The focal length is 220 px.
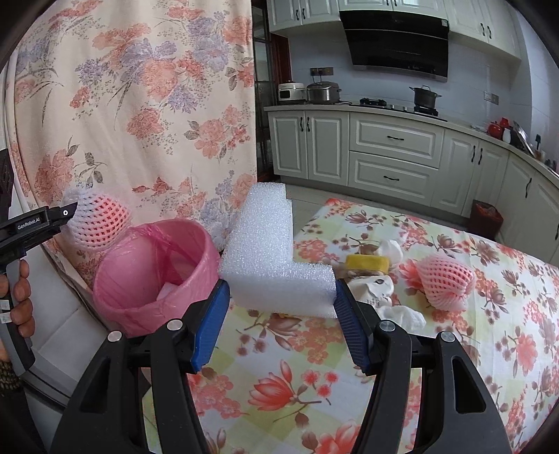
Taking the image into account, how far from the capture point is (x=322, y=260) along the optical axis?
1.241 ft

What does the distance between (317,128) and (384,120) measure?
1.811 ft

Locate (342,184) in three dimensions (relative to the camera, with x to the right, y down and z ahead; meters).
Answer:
(0.528, -0.402, 1.778)

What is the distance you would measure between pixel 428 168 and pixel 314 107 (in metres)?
1.006

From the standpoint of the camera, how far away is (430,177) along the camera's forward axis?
4.256 ft

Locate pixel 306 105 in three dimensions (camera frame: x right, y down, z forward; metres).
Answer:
(0.209, -1.018, 1.529)

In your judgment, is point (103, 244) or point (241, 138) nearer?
point (103, 244)

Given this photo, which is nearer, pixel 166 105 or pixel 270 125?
pixel 166 105

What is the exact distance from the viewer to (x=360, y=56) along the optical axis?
1.340m

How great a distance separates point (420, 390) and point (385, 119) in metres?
1.606

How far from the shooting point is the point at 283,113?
1689 millimetres

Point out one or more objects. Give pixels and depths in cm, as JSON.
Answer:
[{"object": "floral tablecloth", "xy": [413, 387], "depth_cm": 17.2}, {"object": "floral curtain", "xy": [140, 105], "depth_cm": 32.6}, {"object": "yellow sponge", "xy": [367, 264], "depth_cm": 29.0}, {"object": "L-shaped white foam block", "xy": [269, 255], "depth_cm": 11.4}, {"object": "bin", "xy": [140, 279], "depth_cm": 39.8}]

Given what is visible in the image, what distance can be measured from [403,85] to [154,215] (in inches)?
82.79

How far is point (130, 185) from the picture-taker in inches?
15.18

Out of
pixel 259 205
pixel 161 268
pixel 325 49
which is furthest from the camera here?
pixel 325 49

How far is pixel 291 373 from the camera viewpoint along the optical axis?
0.728 ft

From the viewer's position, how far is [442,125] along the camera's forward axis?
3.388 ft

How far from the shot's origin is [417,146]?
124.3cm
